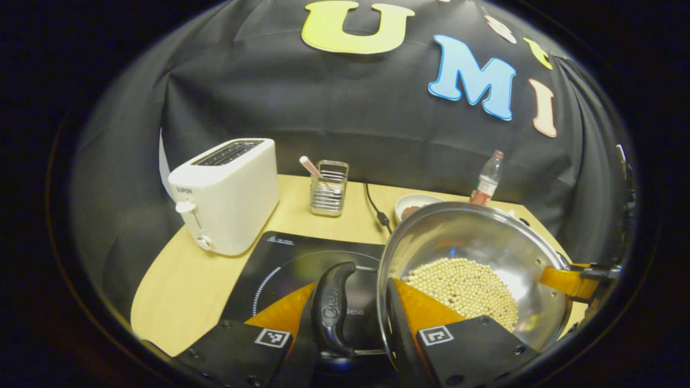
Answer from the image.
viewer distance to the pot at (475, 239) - 8.9 inches
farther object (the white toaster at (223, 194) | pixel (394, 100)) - Pixel (394, 100)
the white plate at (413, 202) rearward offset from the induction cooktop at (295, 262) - 10.1 inches
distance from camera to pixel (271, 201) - 16.4 inches
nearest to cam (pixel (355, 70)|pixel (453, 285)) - Pixel (453, 285)
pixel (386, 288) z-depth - 4.5 inches
